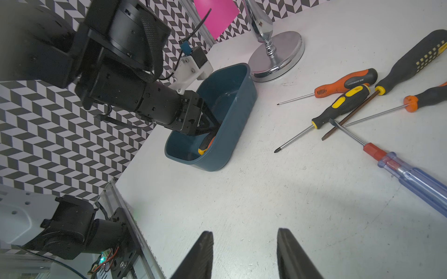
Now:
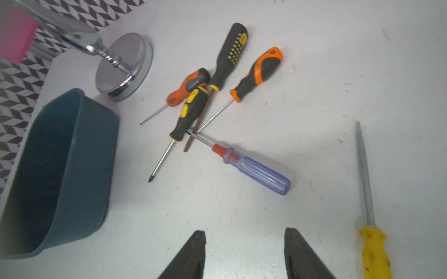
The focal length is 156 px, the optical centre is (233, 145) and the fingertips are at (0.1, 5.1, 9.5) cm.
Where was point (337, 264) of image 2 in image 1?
out of view
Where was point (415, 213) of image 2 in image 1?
out of view
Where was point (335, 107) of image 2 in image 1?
out of view
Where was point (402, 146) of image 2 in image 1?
out of view
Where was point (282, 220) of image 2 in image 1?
out of view
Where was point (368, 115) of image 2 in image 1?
out of view
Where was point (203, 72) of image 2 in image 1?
[373, 73]
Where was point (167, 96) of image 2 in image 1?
[318, 86]
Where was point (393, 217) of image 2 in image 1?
out of view
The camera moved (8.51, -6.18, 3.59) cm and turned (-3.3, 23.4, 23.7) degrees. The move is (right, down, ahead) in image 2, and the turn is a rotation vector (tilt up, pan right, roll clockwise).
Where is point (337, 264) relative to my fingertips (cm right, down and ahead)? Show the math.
In image 1: out of view, so can't triangulate
Depth ≈ 13.6 cm
Right of the camera ≈ 9.0 cm
Down from the camera ≈ 9.7 cm
Offset = (right, down, depth) - fingertips = (9.0, 9.7, 13.6) - (0.1, 5.1, 9.5) = (8.9, 4.6, 4.1) cm
Would the fingertips close on that exact spot? no
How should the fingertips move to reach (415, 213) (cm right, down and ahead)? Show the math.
In image 1: out of view, so can't triangulate
Depth ≈ 12.6 cm
Right of the camera ≈ 14.7 cm
Down from the camera ≈ 5.2 cm
Offset = (right, down, depth) - fingertips = (14.7, 5.2, 12.6) - (0.1, 5.1, 9.5) = (14.6, 0.1, 3.1) cm
Would the fingertips close on that exact spot? no
